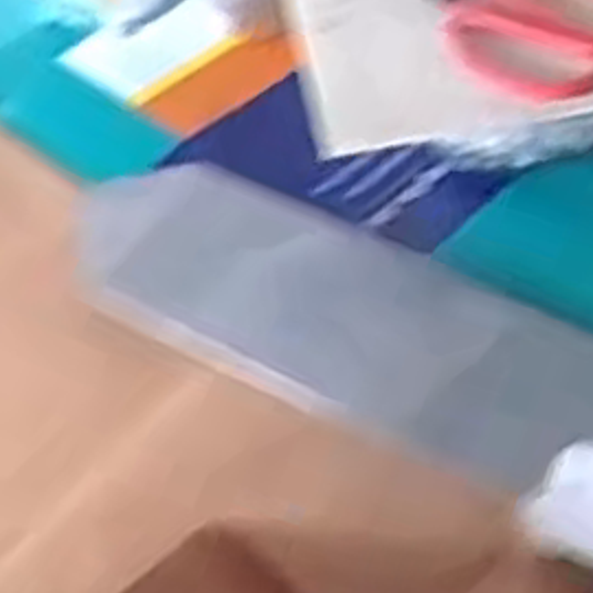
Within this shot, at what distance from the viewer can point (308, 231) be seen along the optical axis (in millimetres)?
718

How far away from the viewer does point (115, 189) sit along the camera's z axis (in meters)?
0.741

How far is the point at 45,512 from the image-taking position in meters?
0.645

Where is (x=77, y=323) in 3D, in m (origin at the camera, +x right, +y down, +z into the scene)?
(-0.110, 0.013, 0.700)

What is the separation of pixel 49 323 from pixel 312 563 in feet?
0.750

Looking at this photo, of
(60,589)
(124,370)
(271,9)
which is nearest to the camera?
(60,589)

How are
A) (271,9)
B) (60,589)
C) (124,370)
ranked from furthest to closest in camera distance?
(271,9) → (124,370) → (60,589)

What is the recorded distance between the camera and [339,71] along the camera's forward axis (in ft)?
2.287

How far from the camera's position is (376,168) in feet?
2.374

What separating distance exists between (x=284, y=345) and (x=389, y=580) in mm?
163

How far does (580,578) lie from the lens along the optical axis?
0.557m

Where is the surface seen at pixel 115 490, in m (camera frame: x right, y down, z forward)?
(-0.084, 0.089, 0.652)

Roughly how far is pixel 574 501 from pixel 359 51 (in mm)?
266

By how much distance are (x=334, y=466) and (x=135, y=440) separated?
98 millimetres

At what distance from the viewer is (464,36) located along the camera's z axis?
0.694 m

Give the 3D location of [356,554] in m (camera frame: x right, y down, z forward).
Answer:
(0.024, 0.101, 0.549)

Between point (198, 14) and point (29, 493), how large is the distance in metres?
0.348

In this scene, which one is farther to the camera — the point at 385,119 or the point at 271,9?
the point at 271,9

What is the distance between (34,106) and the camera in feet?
2.695

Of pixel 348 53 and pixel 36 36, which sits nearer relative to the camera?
pixel 348 53

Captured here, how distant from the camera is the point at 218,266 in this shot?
2.293 feet
